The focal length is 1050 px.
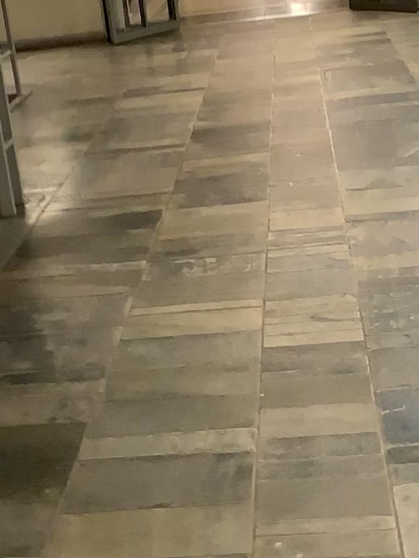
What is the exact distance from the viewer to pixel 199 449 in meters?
2.71

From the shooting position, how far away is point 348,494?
244 centimetres

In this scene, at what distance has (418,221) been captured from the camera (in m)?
4.01

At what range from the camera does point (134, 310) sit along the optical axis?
3.59m

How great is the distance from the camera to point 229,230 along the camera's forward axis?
419 centimetres

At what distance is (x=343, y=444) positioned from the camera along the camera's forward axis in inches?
104

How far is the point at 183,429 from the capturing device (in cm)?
281

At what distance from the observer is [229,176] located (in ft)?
15.9
